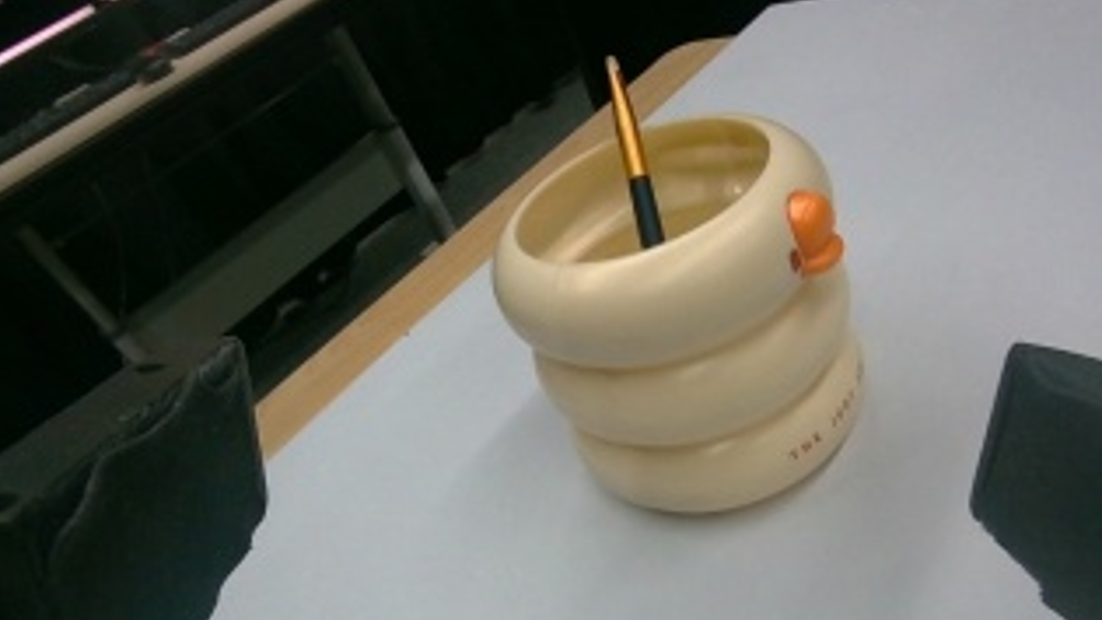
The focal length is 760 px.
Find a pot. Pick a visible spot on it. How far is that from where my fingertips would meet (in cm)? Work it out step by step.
Where the fingertips would meet: at (630, 416), depth ≈ 11.2 cm
Pot: at (690, 313), depth ≈ 19.5 cm
Forward = object depth - fingertip depth = 19.5 - 11.2 = 8.3 cm
Right of the fingertips ≈ 2.3 cm
Down from the fingertips ≈ -2.5 cm
Distance = sqrt(forward^2 + right^2 + down^2) = sqrt(8.3^2 + 2.3^2 + (-2.5)^2) = 9.0 cm
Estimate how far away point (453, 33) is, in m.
2.326
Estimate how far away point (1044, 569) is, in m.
0.082
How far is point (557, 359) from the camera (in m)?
0.221
